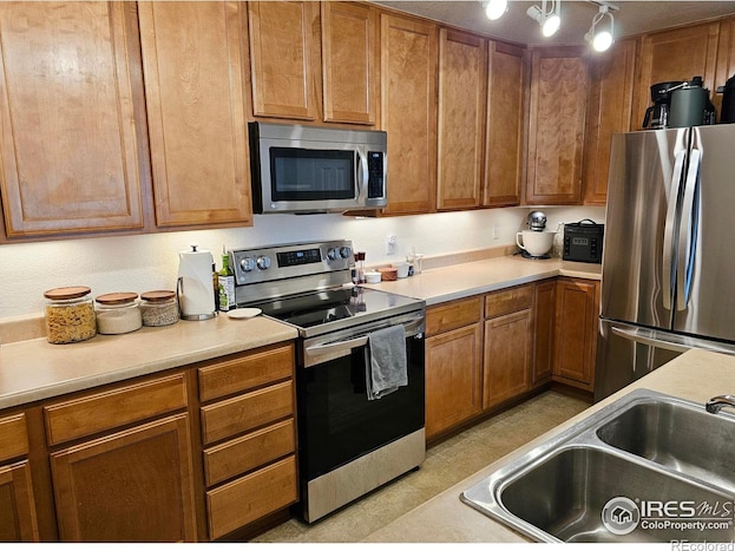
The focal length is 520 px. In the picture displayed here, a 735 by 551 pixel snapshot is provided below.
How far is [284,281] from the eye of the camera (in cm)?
275

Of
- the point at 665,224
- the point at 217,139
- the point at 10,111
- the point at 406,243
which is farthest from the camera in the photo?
the point at 406,243

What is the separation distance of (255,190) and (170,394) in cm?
98

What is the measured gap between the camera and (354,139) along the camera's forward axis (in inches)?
104

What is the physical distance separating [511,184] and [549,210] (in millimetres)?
680

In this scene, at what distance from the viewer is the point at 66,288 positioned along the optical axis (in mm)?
2098

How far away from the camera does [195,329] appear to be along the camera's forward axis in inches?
86.2

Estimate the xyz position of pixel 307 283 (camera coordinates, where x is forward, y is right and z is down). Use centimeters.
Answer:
(284, -33, 4)

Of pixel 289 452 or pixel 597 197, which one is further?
pixel 597 197

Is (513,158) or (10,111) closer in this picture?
(10,111)

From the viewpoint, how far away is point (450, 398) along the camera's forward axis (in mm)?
2975

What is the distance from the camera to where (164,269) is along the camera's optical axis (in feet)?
8.00

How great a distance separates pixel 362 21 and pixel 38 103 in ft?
5.19

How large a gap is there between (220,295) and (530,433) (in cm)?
202

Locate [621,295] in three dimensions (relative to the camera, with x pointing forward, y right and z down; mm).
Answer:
(3073, 1495, 118)

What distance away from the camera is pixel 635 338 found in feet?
9.97

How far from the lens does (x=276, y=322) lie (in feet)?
7.50

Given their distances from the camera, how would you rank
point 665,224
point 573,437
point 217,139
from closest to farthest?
1. point 573,437
2. point 217,139
3. point 665,224

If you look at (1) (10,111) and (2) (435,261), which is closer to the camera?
(1) (10,111)

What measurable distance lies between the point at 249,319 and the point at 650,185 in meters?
2.25

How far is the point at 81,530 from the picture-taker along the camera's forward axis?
5.74 feet

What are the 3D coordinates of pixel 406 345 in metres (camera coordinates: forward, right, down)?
(2.57, 0.19, 0.34)

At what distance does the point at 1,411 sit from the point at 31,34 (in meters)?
1.23
